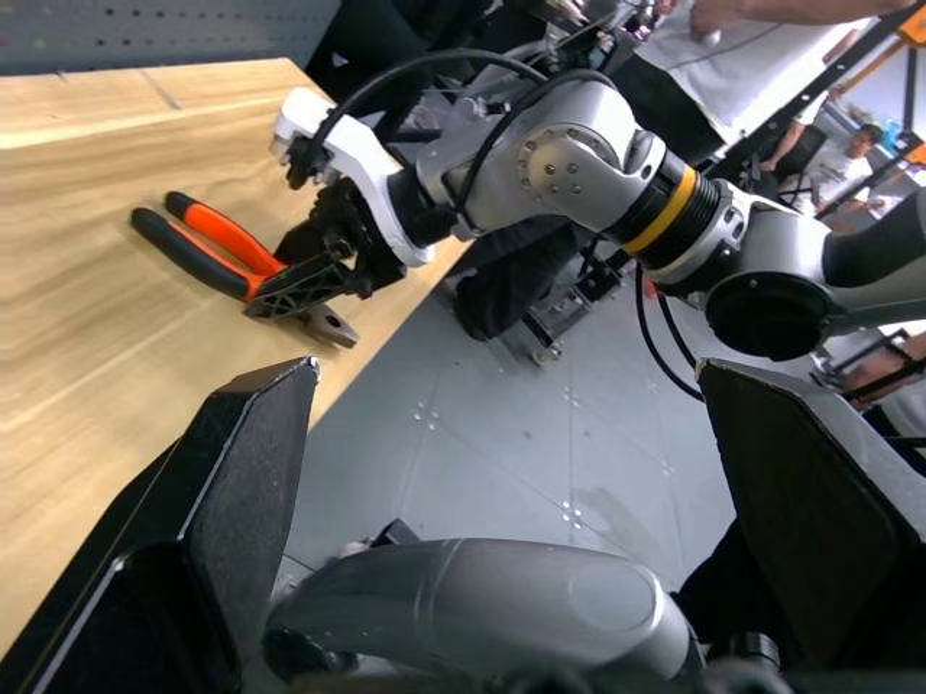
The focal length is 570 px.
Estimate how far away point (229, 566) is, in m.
0.07
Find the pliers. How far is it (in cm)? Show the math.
Position in the image: (265, 282)
Edge pixels: (132, 211), (341, 318)
Size in the image = sqrt((341 - 132)**2 + (318 - 211)**2) = 235 px
Physical size ~ 13.8 cm
Depth = focal length * physical size / size in the image = 570 * 13.8 / 235 = 33.5 cm
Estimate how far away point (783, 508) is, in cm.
7.9
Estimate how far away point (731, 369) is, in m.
0.10
